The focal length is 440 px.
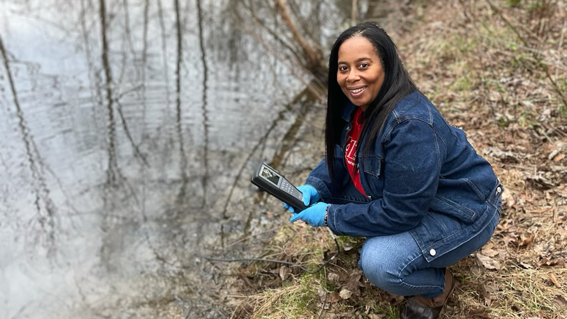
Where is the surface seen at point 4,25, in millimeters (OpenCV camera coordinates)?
(-5061, -2429, 7973)

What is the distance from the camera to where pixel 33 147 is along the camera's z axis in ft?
16.0

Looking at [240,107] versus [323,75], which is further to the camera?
[323,75]

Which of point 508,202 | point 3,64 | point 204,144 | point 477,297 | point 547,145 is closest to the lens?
point 477,297

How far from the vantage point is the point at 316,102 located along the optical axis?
6375 millimetres

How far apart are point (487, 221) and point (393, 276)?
0.53 metres

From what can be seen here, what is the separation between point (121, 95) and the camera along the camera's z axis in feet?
19.9

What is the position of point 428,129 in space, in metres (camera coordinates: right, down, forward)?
(0.63, -0.13, 1.91)

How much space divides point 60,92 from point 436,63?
518 cm

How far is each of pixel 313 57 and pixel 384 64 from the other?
5.12 m

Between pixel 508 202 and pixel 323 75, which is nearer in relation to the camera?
pixel 508 202

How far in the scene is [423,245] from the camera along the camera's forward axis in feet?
6.73

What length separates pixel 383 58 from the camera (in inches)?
79.3

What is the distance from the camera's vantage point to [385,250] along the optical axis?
6.82 feet

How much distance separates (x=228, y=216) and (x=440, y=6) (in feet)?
21.6

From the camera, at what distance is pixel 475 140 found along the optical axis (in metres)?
4.02

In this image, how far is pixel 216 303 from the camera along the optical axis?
10.1 ft

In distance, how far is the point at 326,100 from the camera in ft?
21.2

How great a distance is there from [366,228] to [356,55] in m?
0.82

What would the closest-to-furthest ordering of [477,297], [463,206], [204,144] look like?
[463,206], [477,297], [204,144]

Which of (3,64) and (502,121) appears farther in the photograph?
(3,64)

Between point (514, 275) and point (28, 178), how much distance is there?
14.3 feet

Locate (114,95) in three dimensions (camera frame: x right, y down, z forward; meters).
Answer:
(-2.33, -0.88, 6.05)
